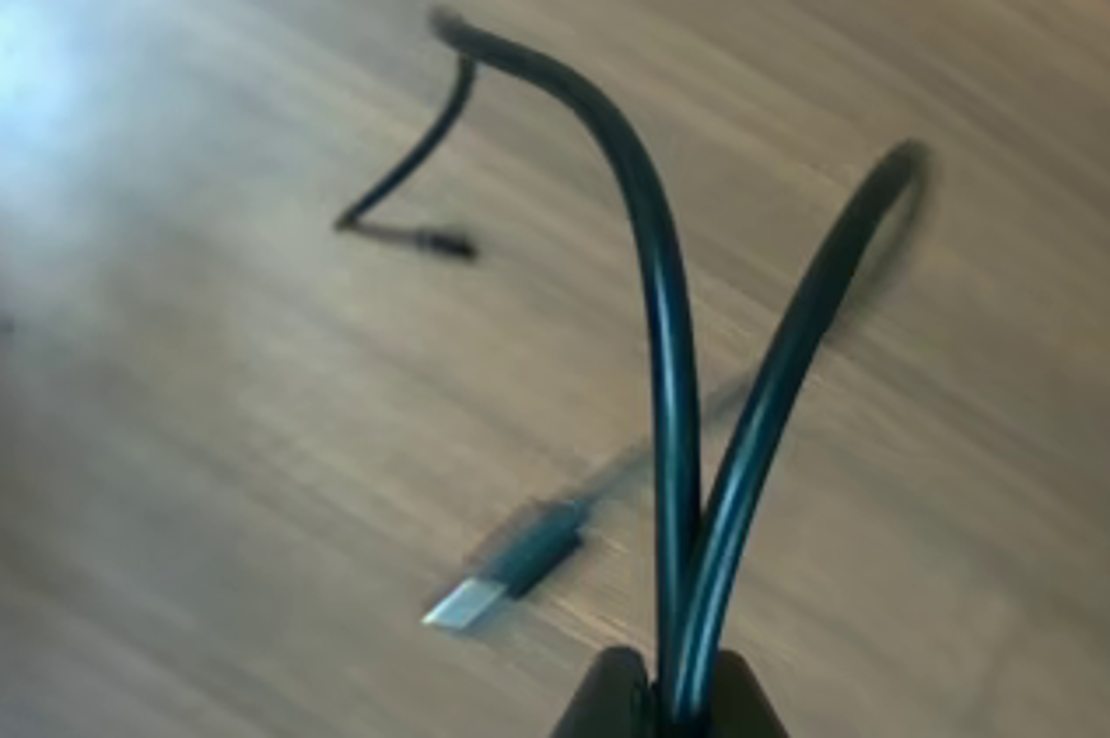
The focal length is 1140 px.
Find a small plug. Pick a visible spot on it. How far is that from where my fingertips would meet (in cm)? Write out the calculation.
Where the fingertips would meet: pixel (672, 704), depth ≈ 9.5 cm
Small plug: pixel (533, 540), depth ≈ 42.9 cm
Forward = object depth − fingertip depth = 42.9 − 9.5 = 33.4 cm
Right of the fingertips ≈ -5.3 cm
Down from the fingertips ≈ 6.1 cm
Straight-line distance = √(forward² + right² + down²) = √(33.4² + (-5.3)² + 6.1²) = 34.4 cm
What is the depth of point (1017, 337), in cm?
49.1
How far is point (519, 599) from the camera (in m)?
0.422
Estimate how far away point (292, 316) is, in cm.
43.7
